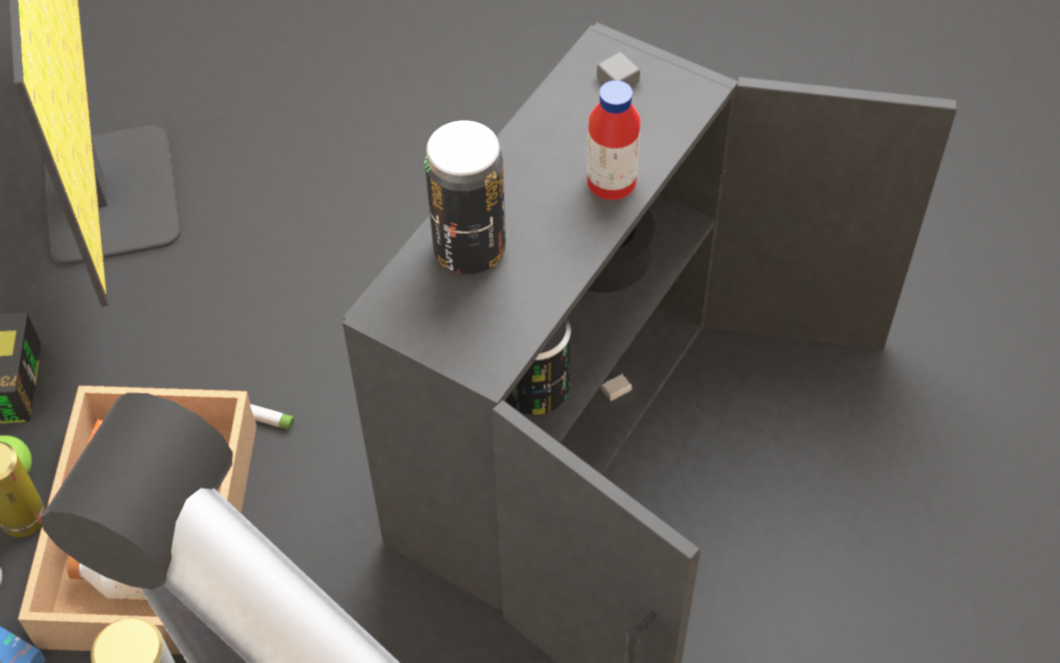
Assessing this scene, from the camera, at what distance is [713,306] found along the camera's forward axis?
192.5 cm

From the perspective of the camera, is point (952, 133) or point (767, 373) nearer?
point (767, 373)

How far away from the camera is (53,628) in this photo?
1.676 meters

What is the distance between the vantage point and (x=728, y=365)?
1934 millimetres

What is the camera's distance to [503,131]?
158.1cm

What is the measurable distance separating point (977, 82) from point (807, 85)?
702 millimetres

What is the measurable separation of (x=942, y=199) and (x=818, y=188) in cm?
43.6

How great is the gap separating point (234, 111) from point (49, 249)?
0.330 meters

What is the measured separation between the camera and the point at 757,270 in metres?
1.855

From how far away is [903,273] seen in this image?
181.6cm

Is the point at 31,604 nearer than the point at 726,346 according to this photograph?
Yes

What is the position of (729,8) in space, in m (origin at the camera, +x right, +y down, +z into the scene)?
(0.297, -0.480, 2.309)

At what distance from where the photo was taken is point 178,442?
3.825 ft

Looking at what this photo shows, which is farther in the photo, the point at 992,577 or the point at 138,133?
the point at 138,133

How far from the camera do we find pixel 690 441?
6.135ft

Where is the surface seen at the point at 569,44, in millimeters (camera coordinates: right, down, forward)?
(57, -419, 2268)

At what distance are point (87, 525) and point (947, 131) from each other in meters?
0.968
